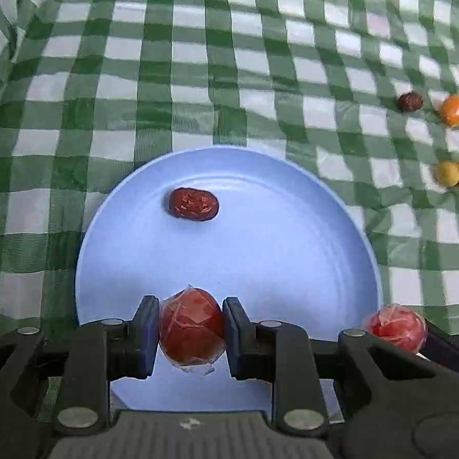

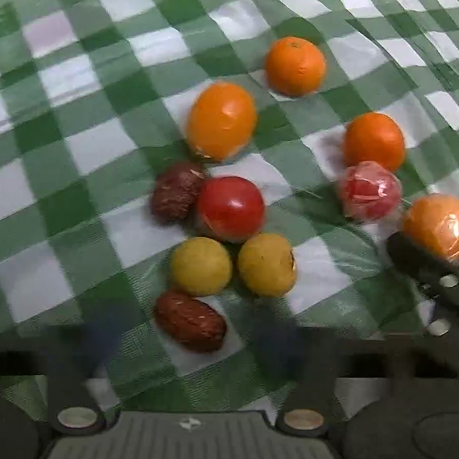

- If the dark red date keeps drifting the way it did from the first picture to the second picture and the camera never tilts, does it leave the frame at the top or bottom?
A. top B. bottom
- B. bottom
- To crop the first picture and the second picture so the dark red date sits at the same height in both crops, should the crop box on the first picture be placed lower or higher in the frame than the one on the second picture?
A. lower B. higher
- B. higher
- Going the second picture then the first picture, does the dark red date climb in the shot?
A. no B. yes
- B. yes
